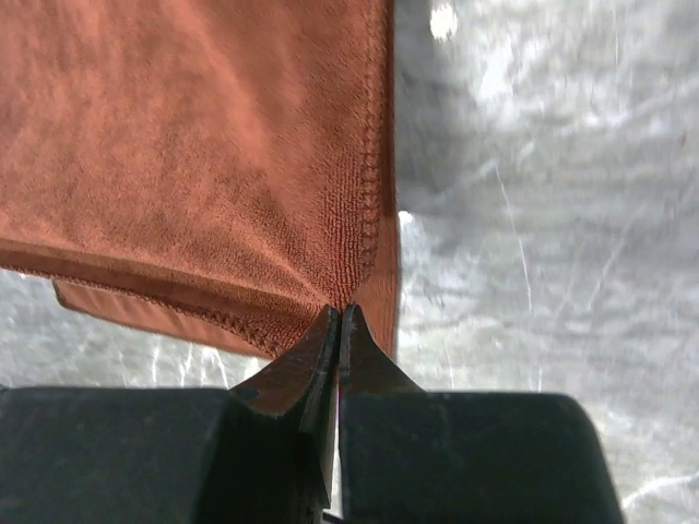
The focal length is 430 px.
- I want to know how far the spot at pixel <190, 40> is from the camera. No need to be exact.
- That's 8 in.
- Between the spot at pixel <211, 44> and the spot at pixel <248, 371>, which is further from where the shot was taken?
- The spot at pixel <248, 371> is the farther one.
- Would you say the spot at pixel <287, 393> lies more than 2 in from where the camera is? Return a boolean.
- true
- What's farther from the viewpoint: the spot at pixel <131, 197> or the spot at pixel <568, 329>?
- My answer is the spot at pixel <131, 197>.
- What's the depth of the spot at pixel <531, 287> in this frame? No need to be exact.
- Maybe 7 in.
- Straight-line distance, the spot at pixel <248, 371> to the spot at pixel <287, 393>? No need to be exact.
- Just about 9 in.
